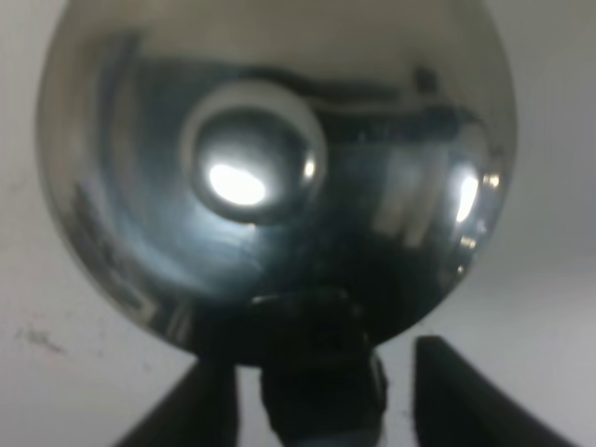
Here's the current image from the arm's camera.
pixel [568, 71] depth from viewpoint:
6.6 inches
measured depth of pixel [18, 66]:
7.2 inches
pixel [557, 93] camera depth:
6.7 inches
